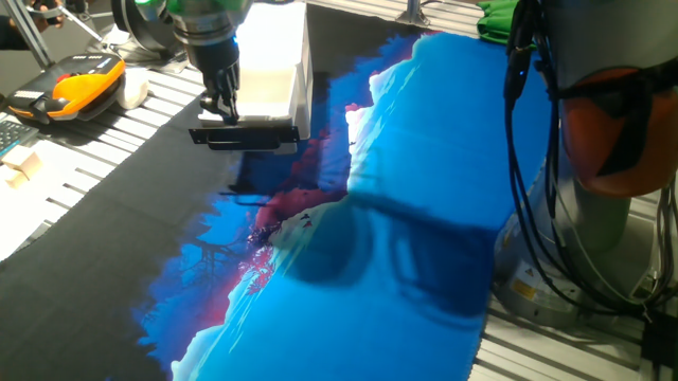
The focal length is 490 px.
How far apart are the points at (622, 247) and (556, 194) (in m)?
0.106
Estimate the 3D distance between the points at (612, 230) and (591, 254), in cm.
4.1
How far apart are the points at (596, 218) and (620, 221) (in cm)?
2.9
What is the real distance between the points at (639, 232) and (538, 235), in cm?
12.5
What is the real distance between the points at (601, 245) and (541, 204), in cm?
9.0
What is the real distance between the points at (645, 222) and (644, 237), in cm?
2.3
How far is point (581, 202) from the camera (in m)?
0.652
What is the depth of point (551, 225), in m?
0.667
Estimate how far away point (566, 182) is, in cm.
66.4
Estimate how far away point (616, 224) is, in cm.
64.0
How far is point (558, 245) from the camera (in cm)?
66.5
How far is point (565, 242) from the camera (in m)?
0.658
